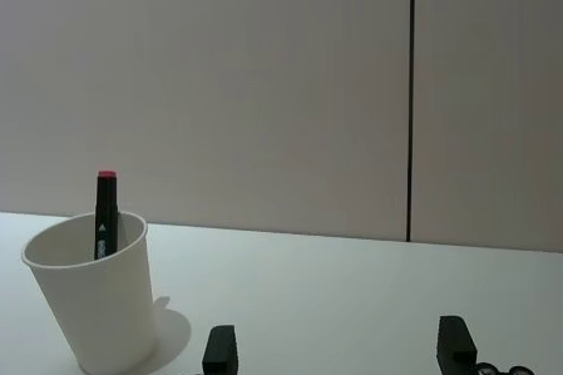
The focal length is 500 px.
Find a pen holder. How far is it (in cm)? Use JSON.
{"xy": [99, 297], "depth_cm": 35.3}
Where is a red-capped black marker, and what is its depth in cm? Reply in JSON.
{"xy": [108, 240], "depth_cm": 39.7}
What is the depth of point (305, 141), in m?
0.54
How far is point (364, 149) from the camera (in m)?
0.53
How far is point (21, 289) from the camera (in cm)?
51.6
